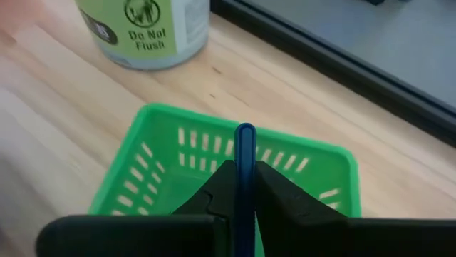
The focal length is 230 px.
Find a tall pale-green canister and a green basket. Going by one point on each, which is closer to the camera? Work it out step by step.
Tall pale-green canister: at (149, 32), depth: about 17.2 cm
Green basket: at (176, 147), depth: about 14.3 cm
Compare the depths: 14.3 < 17.2
Closer to the camera: green basket
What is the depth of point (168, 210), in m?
0.15
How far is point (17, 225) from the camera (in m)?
0.14
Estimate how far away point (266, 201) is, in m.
0.08
